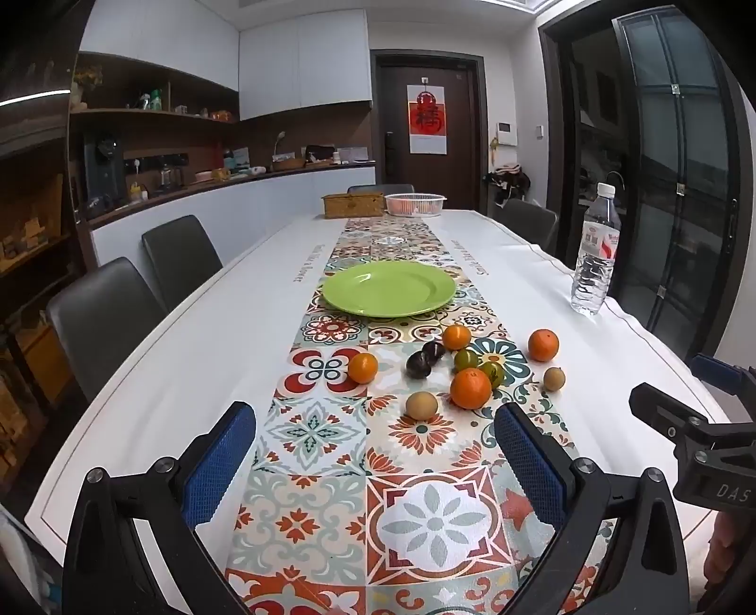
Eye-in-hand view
The white basket or the green plate: which one is farther away from the camera?
Answer: The white basket is farther.
So how far is the green plate at pixel x=382, y=289 from the tan round fruit at pixel x=421, y=404? Report lengths in centimeters.
Answer: About 28.0 cm.
Of the tan round fruit at pixel x=421, y=404 and the patterned table runner, which lies nearer to the camera?
Answer: The patterned table runner is closer.
For this image, determine the depth of the largest orange at pixel x=471, y=385. Report lengths in centimeters.
Answer: I'd say 24.8 cm.
How wide is the tan round fruit at pixel x=421, y=404, so I know how far to open the claw? Report lengths in centimeters.
Answer: I'd say 2.9 cm.
